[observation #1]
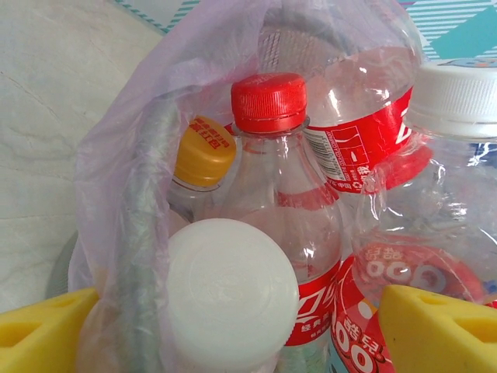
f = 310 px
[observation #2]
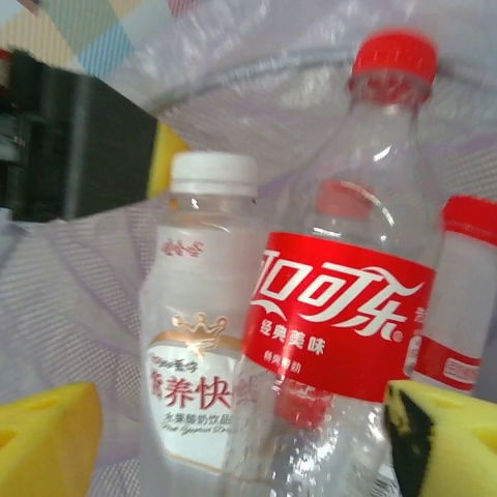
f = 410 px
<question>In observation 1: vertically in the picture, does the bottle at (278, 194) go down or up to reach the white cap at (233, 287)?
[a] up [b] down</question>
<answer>b</answer>
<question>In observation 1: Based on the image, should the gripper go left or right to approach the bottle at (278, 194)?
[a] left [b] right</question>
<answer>b</answer>
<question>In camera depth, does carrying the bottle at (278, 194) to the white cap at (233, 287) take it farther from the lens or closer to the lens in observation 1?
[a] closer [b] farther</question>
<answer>a</answer>
